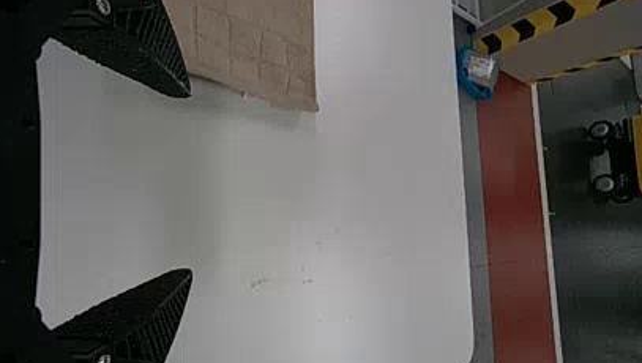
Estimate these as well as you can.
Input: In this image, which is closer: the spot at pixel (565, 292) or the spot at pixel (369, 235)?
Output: the spot at pixel (369, 235)
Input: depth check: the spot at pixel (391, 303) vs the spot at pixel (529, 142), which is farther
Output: the spot at pixel (529, 142)
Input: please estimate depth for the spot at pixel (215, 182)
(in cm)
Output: 28.1 centimeters
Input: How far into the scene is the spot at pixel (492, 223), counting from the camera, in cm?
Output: 210.5 centimeters
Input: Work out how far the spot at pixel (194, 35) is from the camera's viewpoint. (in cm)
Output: 27.2 centimeters
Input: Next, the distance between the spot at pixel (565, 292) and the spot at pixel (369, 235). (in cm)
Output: 295.6 centimeters
